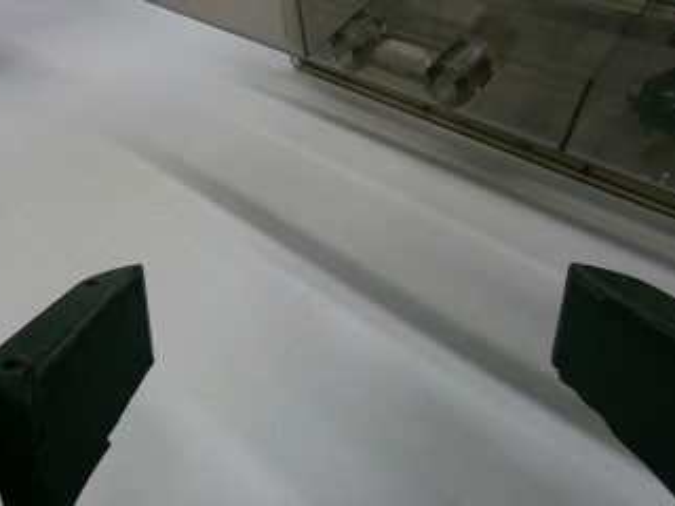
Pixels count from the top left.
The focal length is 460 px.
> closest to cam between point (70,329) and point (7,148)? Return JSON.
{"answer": "point (70,329)"}
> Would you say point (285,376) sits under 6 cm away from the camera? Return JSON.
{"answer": false}
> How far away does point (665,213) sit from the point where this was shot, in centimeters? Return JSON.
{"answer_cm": 17.3}
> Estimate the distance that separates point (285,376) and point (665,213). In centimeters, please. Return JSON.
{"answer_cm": 14.8}
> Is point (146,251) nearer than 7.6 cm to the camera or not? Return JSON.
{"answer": false}
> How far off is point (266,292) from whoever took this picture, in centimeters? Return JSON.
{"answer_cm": 16.1}
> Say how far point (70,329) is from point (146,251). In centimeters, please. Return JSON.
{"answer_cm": 11.6}
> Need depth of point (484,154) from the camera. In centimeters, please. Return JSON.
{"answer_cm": 19.7}
